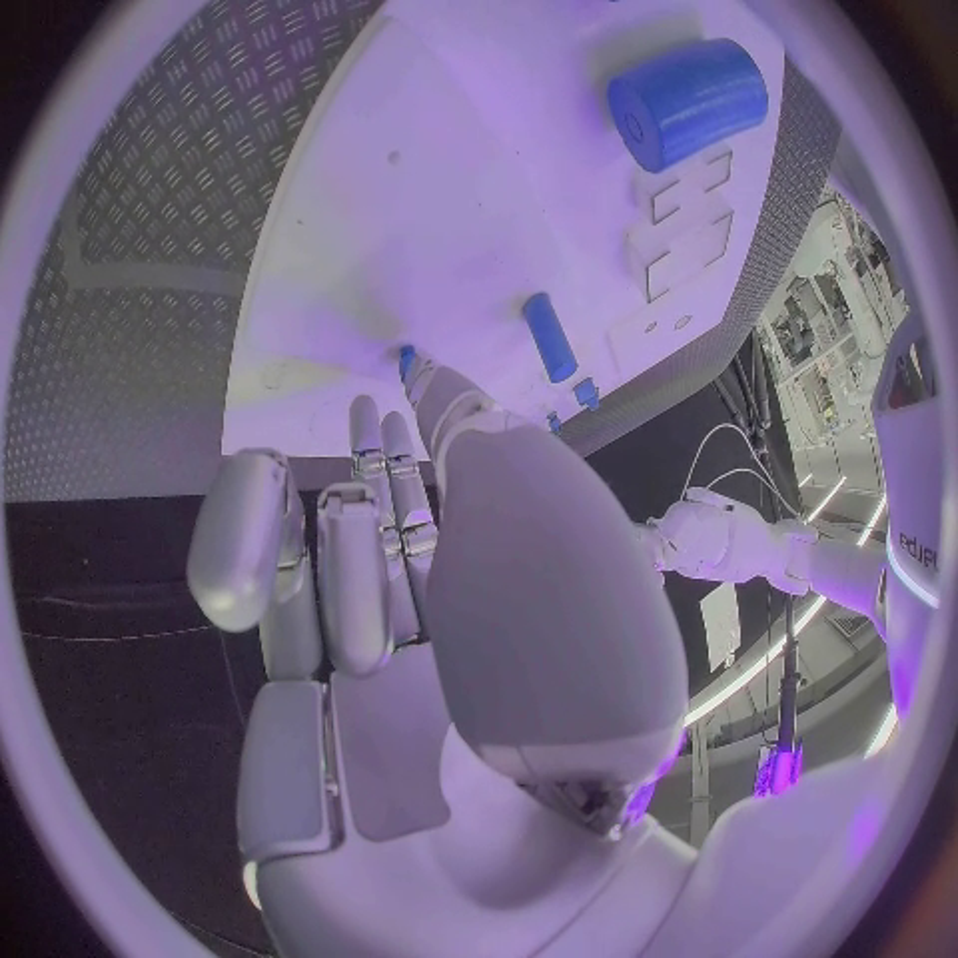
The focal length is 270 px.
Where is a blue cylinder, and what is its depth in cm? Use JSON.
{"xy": [547, 330], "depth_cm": 12.6}
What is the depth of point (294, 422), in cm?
16.5
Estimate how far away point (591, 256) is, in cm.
12.7
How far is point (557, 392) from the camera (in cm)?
27.6
